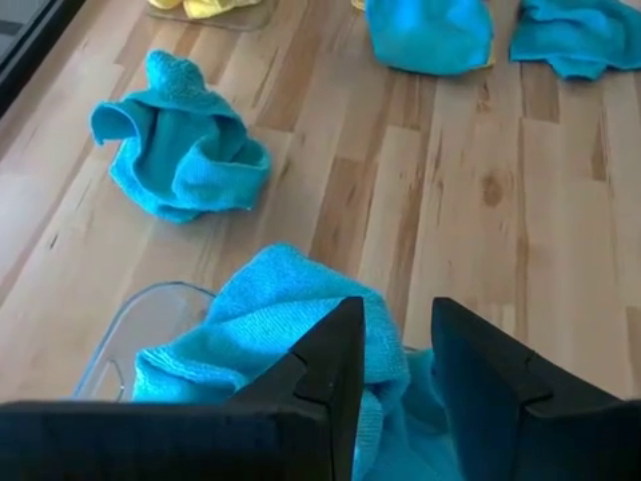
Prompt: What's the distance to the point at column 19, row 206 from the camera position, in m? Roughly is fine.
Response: 0.40 m

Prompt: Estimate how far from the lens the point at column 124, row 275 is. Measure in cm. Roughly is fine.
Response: 37 cm

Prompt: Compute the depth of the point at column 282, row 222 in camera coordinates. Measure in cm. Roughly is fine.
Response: 39 cm

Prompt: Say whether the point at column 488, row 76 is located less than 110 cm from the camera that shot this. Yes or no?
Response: Yes

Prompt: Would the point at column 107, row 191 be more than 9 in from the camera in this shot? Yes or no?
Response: Yes

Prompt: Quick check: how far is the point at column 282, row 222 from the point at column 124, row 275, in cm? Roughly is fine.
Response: 13 cm

